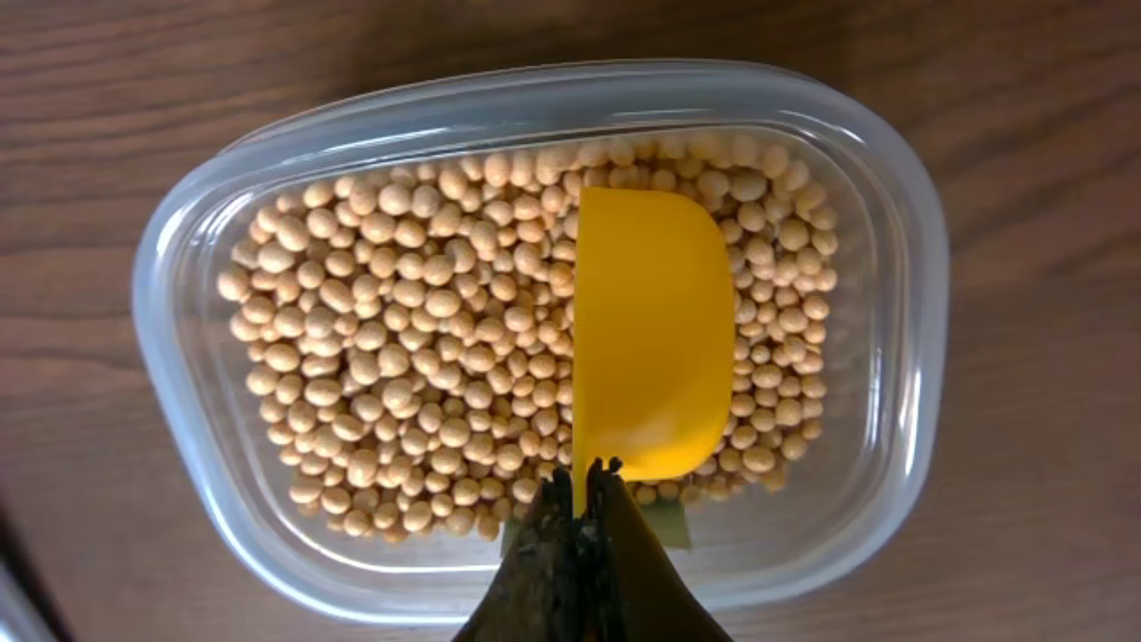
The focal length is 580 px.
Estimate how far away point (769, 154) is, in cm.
11.8
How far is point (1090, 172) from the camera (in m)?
0.168
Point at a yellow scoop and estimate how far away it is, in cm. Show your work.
Position in the image: (651, 266)
Endpoints: (651, 478), (656, 193)
Span in pixels = sqrt((656 - 651)^2 + (478 - 193)^2) = 285 px
Actual span: about 5.7 cm
Distance = focal length * actual span / span in pixels = 580 * 5.7 / 285 = 11.6 cm
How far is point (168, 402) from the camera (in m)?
0.121
